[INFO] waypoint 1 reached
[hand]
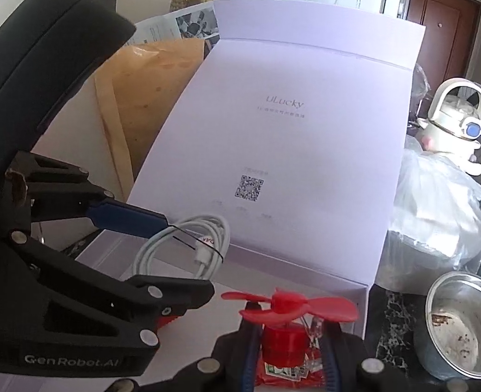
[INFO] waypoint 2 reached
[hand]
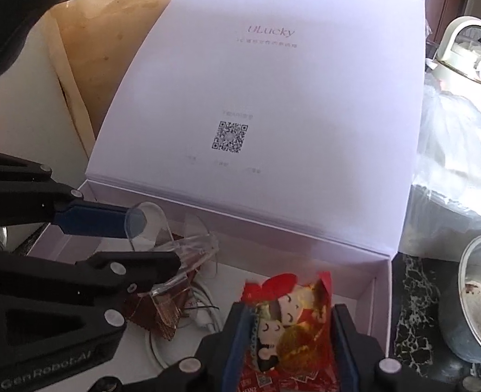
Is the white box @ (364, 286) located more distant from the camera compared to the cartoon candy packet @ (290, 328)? yes
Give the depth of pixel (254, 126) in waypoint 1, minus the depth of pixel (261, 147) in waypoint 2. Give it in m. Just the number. 0.081
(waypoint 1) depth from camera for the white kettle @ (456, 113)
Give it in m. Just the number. 0.300
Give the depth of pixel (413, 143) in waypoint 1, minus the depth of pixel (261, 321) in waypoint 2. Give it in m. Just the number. 0.129
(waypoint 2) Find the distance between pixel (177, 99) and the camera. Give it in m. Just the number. 0.190
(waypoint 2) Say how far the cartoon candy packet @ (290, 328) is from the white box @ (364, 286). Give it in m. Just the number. 0.093
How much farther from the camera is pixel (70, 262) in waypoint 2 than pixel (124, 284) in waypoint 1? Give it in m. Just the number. 0.087
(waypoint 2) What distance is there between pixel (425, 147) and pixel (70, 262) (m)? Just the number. 0.264
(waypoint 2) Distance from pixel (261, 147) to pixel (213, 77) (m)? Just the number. 0.066
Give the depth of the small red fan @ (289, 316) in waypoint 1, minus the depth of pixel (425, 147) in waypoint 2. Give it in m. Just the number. -0.061
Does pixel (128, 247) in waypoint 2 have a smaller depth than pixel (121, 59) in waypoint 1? yes
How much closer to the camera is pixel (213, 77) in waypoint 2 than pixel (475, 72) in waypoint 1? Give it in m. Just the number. 2.128
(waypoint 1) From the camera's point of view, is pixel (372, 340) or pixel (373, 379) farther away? pixel (372, 340)
